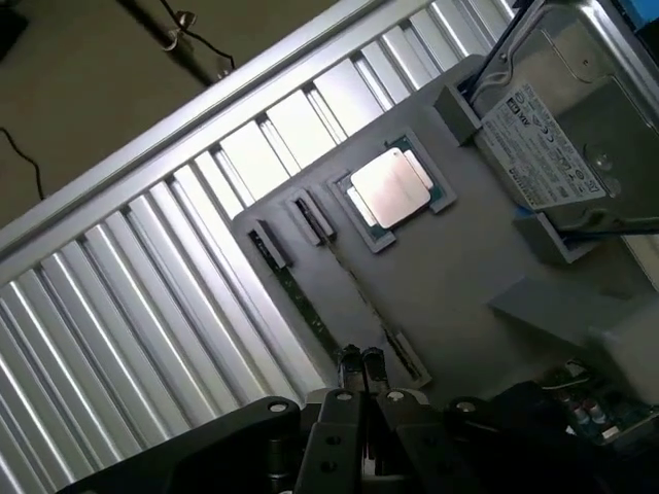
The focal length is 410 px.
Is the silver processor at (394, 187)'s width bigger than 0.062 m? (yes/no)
no
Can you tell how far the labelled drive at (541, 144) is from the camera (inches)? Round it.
about 7 in
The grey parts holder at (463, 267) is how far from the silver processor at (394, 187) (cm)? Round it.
about 7 cm
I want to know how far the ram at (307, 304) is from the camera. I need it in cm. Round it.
about 27 cm
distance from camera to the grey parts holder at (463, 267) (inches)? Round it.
about 10 in
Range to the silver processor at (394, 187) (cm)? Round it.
about 26 cm
